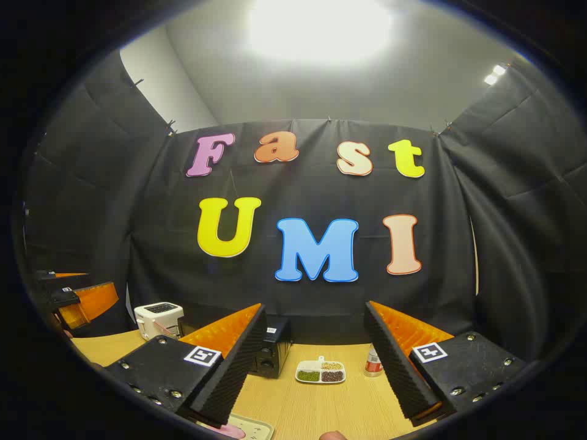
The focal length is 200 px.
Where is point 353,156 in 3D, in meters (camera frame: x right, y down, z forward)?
(0.286, -0.355, 0.889)

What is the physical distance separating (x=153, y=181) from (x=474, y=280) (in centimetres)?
185.9

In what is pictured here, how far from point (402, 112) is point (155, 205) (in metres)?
2.71

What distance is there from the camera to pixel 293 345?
66.5 cm

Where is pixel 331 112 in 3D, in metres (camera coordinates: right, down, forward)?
(0.435, -1.537, 2.102)

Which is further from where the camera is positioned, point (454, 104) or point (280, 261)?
point (454, 104)

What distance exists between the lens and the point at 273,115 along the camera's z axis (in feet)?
7.32

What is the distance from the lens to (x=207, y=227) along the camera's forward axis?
855 mm

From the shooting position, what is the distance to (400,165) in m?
0.85

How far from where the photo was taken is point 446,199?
0.75m

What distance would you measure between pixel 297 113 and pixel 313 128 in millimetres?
1555

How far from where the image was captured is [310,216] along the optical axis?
81.6 centimetres

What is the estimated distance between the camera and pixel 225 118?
226.8cm

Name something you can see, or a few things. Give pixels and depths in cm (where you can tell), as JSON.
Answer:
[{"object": "bottle", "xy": [373, 362], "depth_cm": 39.2}, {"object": "pink food", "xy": [225, 429]}, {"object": "oven", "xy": [274, 348], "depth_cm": 42.2}, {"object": "tray", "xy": [252, 428]}]

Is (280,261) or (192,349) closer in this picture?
(192,349)

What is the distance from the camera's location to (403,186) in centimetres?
81.3

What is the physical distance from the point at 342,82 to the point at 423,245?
6.718 ft

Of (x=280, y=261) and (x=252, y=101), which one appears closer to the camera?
(x=280, y=261)
